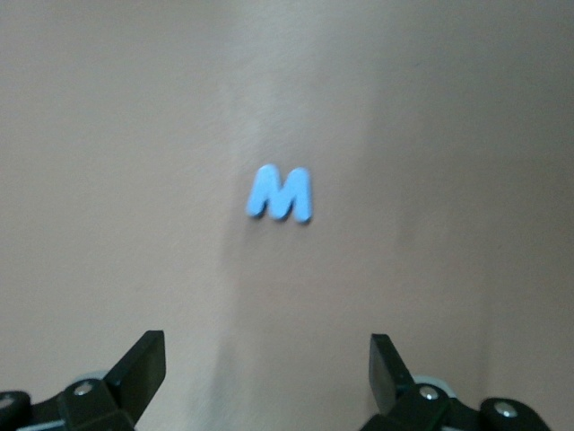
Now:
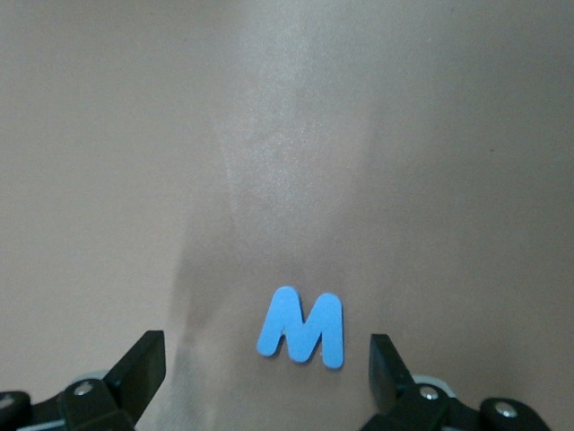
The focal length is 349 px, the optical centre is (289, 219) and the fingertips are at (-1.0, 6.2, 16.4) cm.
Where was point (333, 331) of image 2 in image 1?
[303, 194]
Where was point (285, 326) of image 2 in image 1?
[267, 193]
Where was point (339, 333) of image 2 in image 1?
[307, 195]
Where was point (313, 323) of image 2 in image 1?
[288, 189]
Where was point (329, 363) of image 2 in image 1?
[300, 217]
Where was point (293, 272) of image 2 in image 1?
[273, 154]
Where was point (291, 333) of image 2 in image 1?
[272, 197]
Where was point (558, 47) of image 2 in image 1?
out of view
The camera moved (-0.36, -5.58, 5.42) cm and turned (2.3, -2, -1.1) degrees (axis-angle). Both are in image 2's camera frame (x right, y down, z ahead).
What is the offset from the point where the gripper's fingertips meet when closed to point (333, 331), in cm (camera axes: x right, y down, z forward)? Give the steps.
In image 1: (303, 194)
Lens distortion: small
With the camera's turn undone = (303, 194) rotated by (-2.3, 2, 1.1) degrees = (316, 208)
Shift in y = 208 - 331 = -123 px
Pixels from centre = 208 - 219 = -11 px
Depth = (focal length * move down - pixels from centre * move ahead) / shift = (349 * (-5.58) - (-11) * 5.42) / (-123) = (-1947.42 - (-59.62)) / (-123) = -1887.8 / (-123) = 15.3 cm
Right of the camera = (x - centre x) * depth / focal length = (333 - 289) * 15.3 / 349 = 1.9 cm
Down from the camera = (y - centre y) * depth / focal length = (331 - 219) * 15.3 / 349 = 4.9 cm
Offset = (right, down, depth) - fingertips = (1.9, 4.9, 15.3) - (-1.0, 6.2, 16.4) = (2.9, -1.3, -1.1) cm
Between the fingers? maybe
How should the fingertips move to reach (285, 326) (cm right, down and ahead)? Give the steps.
In image 1: (267, 193)
Lens distortion: small
With the camera's turn undone = (267, 193) rotated by (-2.3, 2, 1.1) degrees = (280, 207)
Shift in y = 207 - 326 = -119 px
Pixels from centre = 207 - 219 = -12 px
Depth = (focal length * move down - pixels from centre * move ahead) / shift = (349 * (-5.58) - (-12) * 5.42) / (-119) = (-1947.42 - (-65.04)) / (-119) = -1882.38 / (-119) = 15.8 cm
Right of the camera = (x - centre x) * depth / focal length = (285 - 289) * 15.8 / 349 = -0.2 cm
Down from the camera = (y - centre y) * depth / focal length = (326 - 219) * 15.8 / 349 = 4.8 cm
Offset = (right, down, depth) - fingertips = (-0.2, 4.8, 15.8) - (-1.0, 6.2, 16.4) = (0.8, -1.4, -0.6) cm
Between the fingers? maybe
